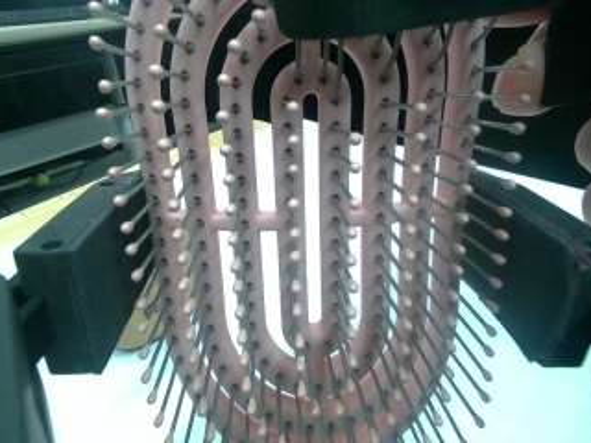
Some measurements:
Input: how far away is the surface at (337,368) from the surface at (82,137)
[A] 89.3 centimetres [B] 189.4 centimetres
Output: B
Input: Let me know the depth of the surface at (122,392).
[A] 4.6 centimetres [B] 8.1 centimetres [C] 25.0 centimetres [D] 14.2 centimetres
Output: C
Input: Which is farther out, the surface at (82,137) or the surface at (71,355)?
[A] the surface at (71,355) [B] the surface at (82,137)
Output: B
Input: Please determine how far apart the surface at (122,392) and the surface at (586,50) are.
[A] 27.9 centimetres [B] 14.1 centimetres
Output: A
Input: What's the depth to the surface at (586,50)?
[A] 10.0 centimetres [B] 20.0 centimetres
Output: A
Input: Find the depth of the surface at (337,368).
[A] 16.4 centimetres [B] 6.7 centimetres [C] 10.5 centimetres
Output: C
Input: Does the gap between the lens and the surface at (283,211) exceed 20 centimetres?
[A] Yes [B] No
Output: B
